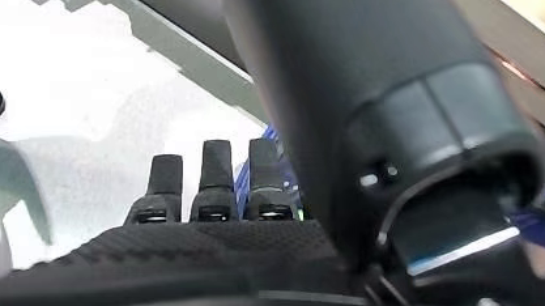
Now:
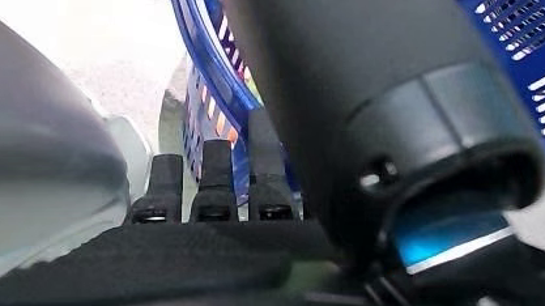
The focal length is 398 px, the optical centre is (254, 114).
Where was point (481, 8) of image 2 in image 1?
hidden
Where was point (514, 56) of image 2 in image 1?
out of view
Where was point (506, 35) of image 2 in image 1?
hidden
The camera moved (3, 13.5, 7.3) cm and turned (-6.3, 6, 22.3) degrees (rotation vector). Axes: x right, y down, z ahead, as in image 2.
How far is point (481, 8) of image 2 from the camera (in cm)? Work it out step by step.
In image 1: hidden, so can't triangulate
Depth by eye ≈ 48.9 cm
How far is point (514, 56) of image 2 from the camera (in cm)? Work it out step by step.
In image 1: out of view, so can't triangulate
Depth by eye ≈ 46.6 cm
